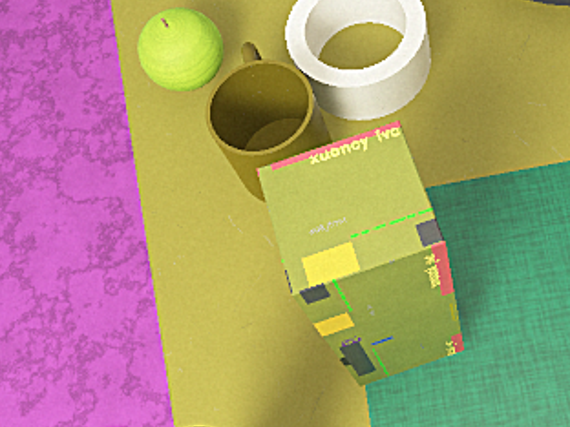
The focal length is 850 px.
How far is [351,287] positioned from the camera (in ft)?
1.28

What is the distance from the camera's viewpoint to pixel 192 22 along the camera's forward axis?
25.12 inches

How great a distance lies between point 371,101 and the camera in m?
0.61

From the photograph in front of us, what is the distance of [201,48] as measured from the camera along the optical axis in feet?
2.09

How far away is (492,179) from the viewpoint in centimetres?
59.0

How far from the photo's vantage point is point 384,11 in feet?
2.13

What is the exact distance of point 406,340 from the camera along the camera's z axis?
0.49m
